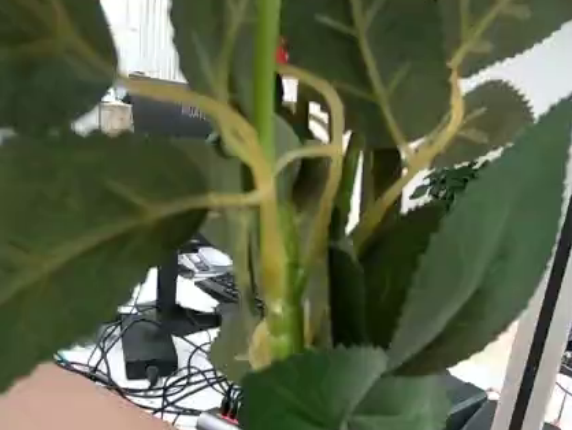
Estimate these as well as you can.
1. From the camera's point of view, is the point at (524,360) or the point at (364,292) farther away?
The point at (524,360).
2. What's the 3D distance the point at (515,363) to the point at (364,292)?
39 cm.
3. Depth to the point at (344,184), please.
10 cm.
